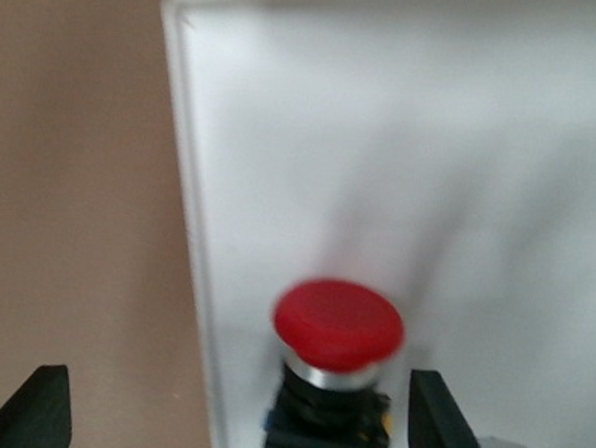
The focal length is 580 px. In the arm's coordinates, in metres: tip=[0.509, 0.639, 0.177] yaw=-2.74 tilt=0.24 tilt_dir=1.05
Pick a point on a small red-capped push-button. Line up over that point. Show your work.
Small red-capped push-button: at (335, 370)
Going straight down, the gripper lands at: (272, 317)
Offset right in the image ≈ 0.024 m
Offset up in the image ≈ -0.003 m
Image right, in the arm's axes = (cos(yaw), sin(yaw)) = (cos(-2.74), sin(-2.74)) = (-0.920, -0.391)
Image up, in the arm's axes = (-sin(yaw), cos(yaw)) = (0.391, -0.920)
Move = offset right × image right + offset up × image up = 0.024 × (-0.920, -0.391) + (-0.003) × (0.391, -0.920) = (-0.023, -0.007) m
Goal = tip + move = (0.509, 0.639) + (-0.023, -0.007) = (0.486, 0.632) m
Length of the move = √((-0.023)² + (-0.007)²) = 0.024 m
Lined up before moving (within 0.02 m)? 0.024 ≥ 0.02, so no
